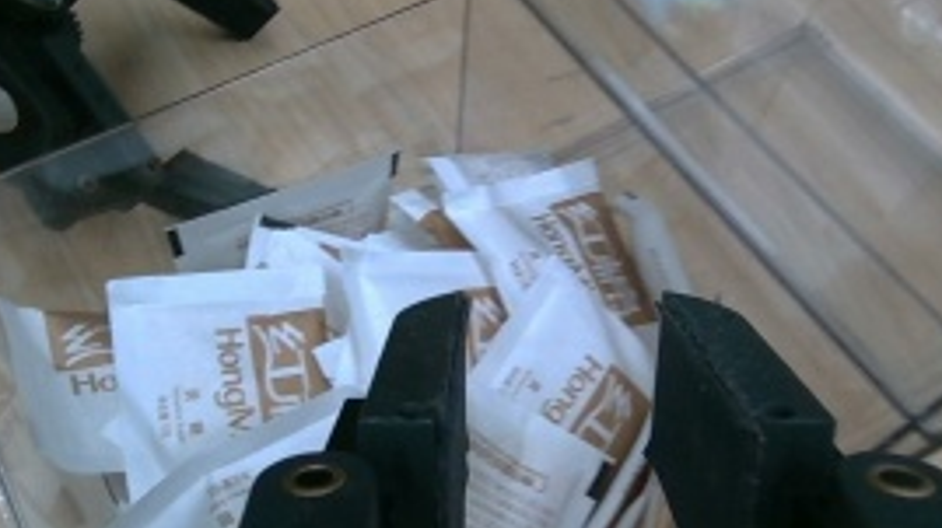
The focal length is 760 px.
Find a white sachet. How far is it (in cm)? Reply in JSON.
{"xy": [218, 333], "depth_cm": 17.9}
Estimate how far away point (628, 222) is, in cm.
21.1
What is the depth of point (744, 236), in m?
0.151
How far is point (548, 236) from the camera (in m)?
0.210
